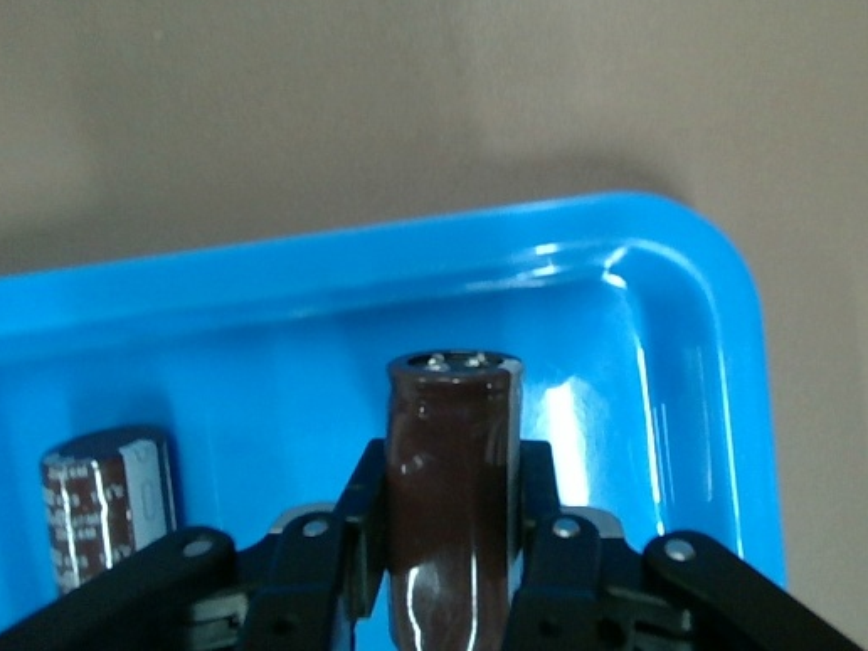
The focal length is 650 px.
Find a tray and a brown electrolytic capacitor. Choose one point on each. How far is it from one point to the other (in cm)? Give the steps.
Tray: pixel (251, 349), depth ≈ 19.0 cm
Brown electrolytic capacitor: pixel (453, 411), depth ≈ 13.2 cm
Difference in the image plane ≈ 6.3 cm
Depth difference = 19.0 − 13.2 = 5.8 cm
Straight-line distance = √(difference in the image plane² + depth difference²) = √(6.3² + 5.8²) = 8.6 cm
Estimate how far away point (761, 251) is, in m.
0.197
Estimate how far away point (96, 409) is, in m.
0.190
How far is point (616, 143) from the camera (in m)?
0.192
